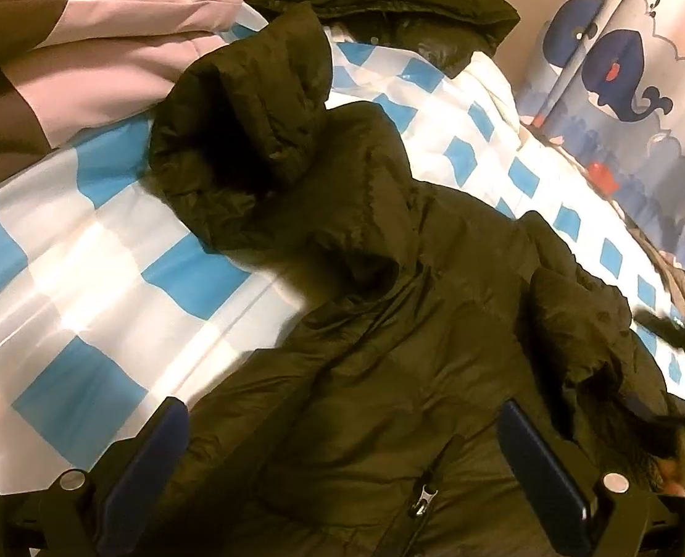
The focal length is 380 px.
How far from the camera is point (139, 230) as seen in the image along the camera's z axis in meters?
0.222

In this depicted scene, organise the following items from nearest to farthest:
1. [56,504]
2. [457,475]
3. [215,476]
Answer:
1. [56,504]
2. [215,476]
3. [457,475]

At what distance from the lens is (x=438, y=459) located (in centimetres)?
19.4

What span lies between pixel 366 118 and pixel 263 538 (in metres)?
0.290

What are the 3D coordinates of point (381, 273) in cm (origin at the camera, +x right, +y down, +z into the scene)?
(2.2, -0.3, 21.8)

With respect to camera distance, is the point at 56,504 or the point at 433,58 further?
the point at 433,58

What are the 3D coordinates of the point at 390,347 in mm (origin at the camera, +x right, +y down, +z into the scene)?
(29, 41, 226)

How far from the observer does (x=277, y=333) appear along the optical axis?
9.64 inches

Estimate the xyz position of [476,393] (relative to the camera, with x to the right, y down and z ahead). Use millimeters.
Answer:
(88, 74, 230)

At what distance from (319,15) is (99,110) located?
0.456m

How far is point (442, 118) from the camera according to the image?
18.76 inches

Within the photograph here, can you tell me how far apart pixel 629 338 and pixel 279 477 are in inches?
20.78

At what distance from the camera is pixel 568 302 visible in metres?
0.305

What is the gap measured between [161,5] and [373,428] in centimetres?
24.3

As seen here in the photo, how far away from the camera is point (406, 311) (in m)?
0.245

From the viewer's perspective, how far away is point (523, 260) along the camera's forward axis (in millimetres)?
395

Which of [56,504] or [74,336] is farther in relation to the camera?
[74,336]

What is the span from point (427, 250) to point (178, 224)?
19.6 centimetres

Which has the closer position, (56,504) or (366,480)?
(56,504)

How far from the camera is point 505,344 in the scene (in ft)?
0.908

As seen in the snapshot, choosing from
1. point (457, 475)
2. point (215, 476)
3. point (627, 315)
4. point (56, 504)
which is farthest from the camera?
point (627, 315)

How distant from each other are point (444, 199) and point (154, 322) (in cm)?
29.2

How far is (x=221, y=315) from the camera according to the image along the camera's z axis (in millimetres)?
229
